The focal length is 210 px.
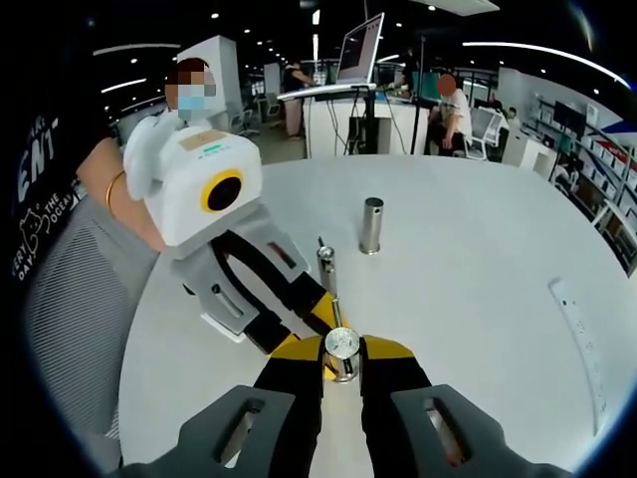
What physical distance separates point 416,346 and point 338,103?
1.885 meters

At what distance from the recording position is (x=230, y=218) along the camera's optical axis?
12.2 centimetres

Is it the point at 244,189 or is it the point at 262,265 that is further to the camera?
the point at 262,265

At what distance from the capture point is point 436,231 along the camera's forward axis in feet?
0.880

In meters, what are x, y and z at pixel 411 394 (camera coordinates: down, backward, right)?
(0.047, -0.049, 0.025)

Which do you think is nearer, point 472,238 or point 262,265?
point 262,265

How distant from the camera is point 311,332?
17.5 centimetres

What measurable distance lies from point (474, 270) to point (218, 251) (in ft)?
0.871

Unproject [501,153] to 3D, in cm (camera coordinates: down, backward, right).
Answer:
(-139.3, -227.0, 263.9)

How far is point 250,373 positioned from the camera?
0.472 ft

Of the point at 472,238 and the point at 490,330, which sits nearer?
the point at 490,330

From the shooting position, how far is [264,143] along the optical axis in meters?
3.287

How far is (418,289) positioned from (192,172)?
0.213 metres

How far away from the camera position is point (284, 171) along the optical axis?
42.7cm

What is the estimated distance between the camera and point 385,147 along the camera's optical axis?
1.919 metres

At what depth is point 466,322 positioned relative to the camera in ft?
0.550

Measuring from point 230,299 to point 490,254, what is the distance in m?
0.303
